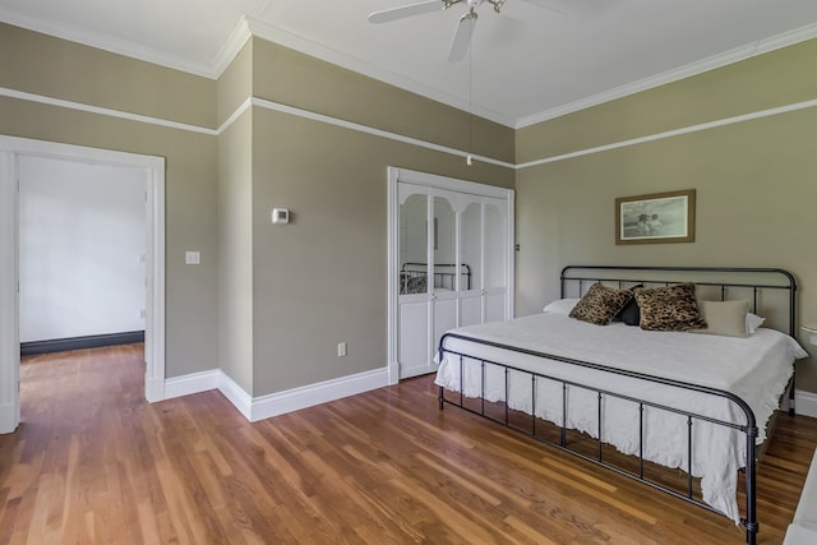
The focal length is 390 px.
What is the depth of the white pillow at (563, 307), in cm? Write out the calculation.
Endpoints: (543, 311), (579, 299)
Actual size ≈ 41.7 cm
Size in pixels = √((579 − 543)² + (311 − 299)²) = 38 px
Depth = focal length × actual size / size in pixels = 390 × 41.7 / 38 = 428.0 cm
